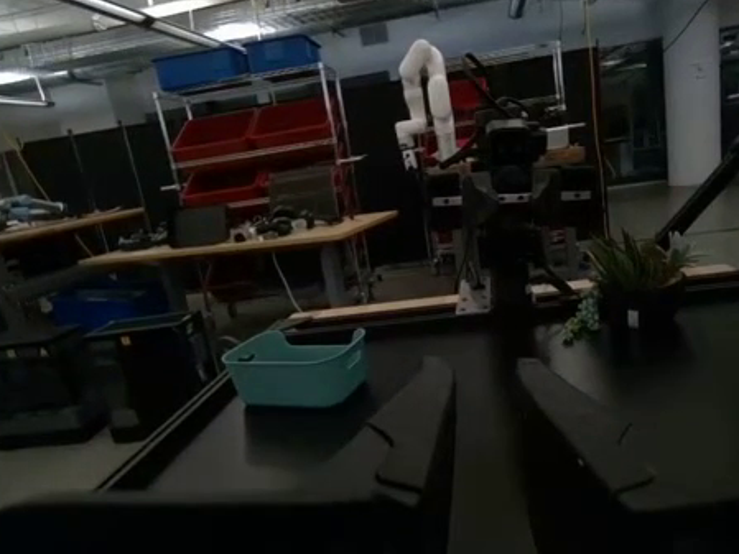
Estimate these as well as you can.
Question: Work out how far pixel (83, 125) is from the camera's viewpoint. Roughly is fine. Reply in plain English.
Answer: The range from the camera to pixel (83, 125) is 467 centimeters.

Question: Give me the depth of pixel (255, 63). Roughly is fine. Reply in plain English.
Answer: From where the picture was taken, pixel (255, 63) is about 349 centimeters away.

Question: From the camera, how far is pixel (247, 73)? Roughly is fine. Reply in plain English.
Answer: Measured from the camera, pixel (247, 73) is 349 centimeters away.

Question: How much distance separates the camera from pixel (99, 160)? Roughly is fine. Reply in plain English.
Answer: From where the picture was taken, pixel (99, 160) is about 433 centimeters away.

